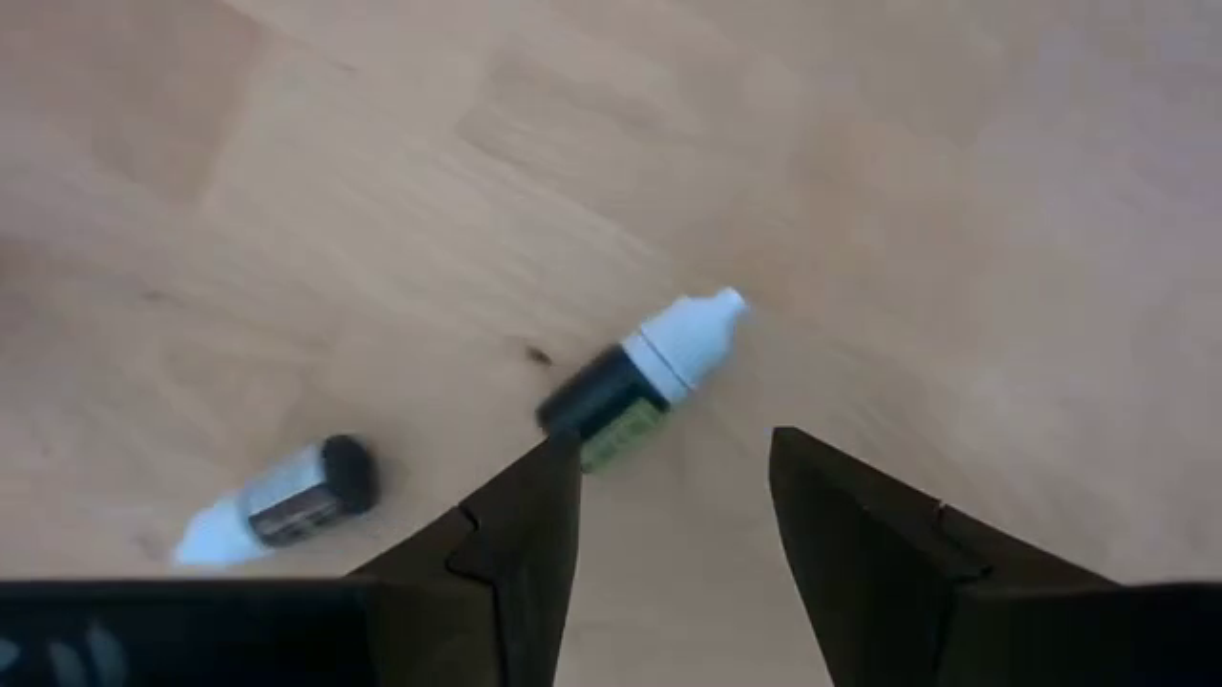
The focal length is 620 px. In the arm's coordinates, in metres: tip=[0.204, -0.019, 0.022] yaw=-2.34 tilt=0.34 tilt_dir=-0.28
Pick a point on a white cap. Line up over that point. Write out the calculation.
White cap: at (686, 340)
Spot straight below the gripper: (682, 421)
Gap right in the image ≈ 0.001 m
Gap up in the image ≈ 0.018 m
Image right, in the arm's axes = (cos(yaw), sin(yaw)) = (cos(-2.34), sin(-2.34)) = (-0.696, -0.718)
Image up, in the arm's axes = (-sin(yaw), cos(yaw)) = (0.718, -0.696)
Move = gap right × image right + gap up × image up = 0.001 × (-0.696, -0.718) + 0.018 × (0.718, -0.696) = (0.012, -0.013) m
New position = tip + move = (0.204, -0.019) + (0.012, -0.013) = (0.216, -0.032) m
Distance to move = √(0.012² + (-0.013)²) = 0.018 m
Already lined up (within 0.02 m)? 0.018 < 0.02, so yes
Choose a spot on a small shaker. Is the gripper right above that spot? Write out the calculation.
Small shaker: at (287, 502)
Spot straight below the gripper: (682, 421)
Gap right in the image ≈ -0.086 m
Gap up in the image ≈ -0.018 m
Image right, in the arm's axes = (cos(yaw), sin(yaw)) = (cos(-2.34), sin(-2.34)) = (-0.696, -0.718)
Image up, in the arm's axes = (-sin(yaw), cos(yaw)) = (0.718, -0.696)
Move = gap right × image right + gap up × image up = -0.086 × (-0.696, -0.718) + (-0.018) × (0.718, -0.696) = (0.047, 0.074) m
New position = tip + move = (0.204, -0.019) + (0.047, 0.074) = (0.251, 0.055) m
Distance to move = √(0.047² + 0.074²) = 0.088 m
Lined up (within 0.02 m)? 0.088 ≥ 0.02, so no
